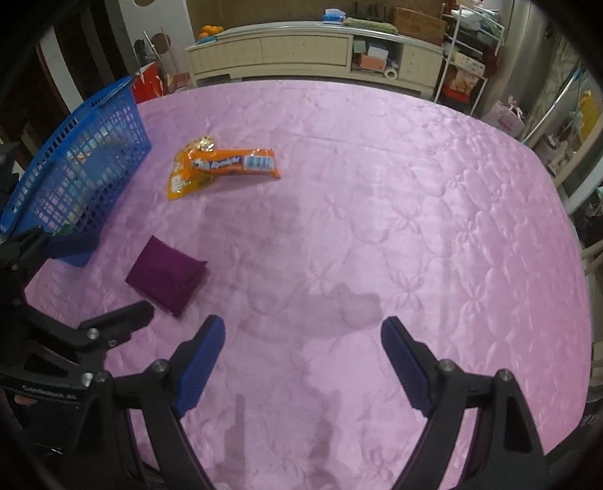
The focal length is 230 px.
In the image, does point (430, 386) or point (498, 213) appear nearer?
point (430, 386)

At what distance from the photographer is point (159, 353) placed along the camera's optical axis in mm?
152

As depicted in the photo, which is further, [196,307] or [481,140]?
[481,140]

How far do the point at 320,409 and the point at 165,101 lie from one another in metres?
0.59

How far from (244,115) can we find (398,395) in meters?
0.38

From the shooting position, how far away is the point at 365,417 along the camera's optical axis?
0.433 feet

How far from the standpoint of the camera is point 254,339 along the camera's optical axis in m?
0.16

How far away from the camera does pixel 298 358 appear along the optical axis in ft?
0.50

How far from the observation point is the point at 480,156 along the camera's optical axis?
248mm

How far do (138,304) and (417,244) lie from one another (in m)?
0.22

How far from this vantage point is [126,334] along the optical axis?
9.5 cm

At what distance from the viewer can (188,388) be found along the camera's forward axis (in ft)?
0.21

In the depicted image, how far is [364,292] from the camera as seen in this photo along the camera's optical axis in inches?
6.82

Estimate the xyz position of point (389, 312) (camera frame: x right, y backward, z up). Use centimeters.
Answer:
(6.7, -16.5, -4.4)

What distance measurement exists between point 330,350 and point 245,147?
9.44 inches

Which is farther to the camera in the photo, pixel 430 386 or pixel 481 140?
pixel 481 140

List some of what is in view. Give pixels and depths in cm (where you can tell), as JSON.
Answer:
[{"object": "bar", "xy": [237, 163], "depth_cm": 21.0}, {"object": "bag", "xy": [185, 177], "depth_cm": 21.8}, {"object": "long cream cabinet", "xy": [302, 49]}, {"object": "basket", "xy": [79, 166]}]

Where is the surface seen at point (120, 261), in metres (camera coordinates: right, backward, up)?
(-0.195, -0.190, -0.006)
